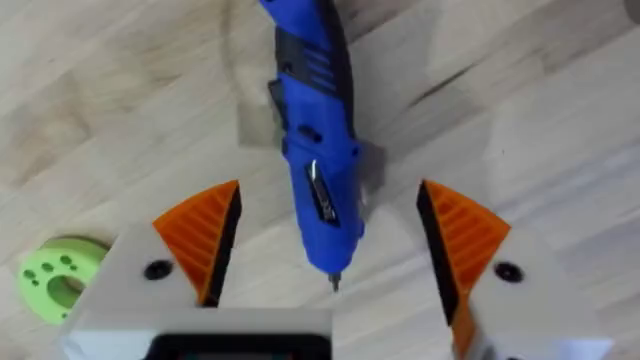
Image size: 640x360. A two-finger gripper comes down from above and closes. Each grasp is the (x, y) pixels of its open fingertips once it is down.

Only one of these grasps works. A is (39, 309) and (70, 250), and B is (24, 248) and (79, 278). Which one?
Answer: B

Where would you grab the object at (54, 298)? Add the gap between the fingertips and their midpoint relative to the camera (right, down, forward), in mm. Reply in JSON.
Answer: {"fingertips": [[24, 244], [81, 285]], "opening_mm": 59, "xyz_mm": [-240, 80, 323]}

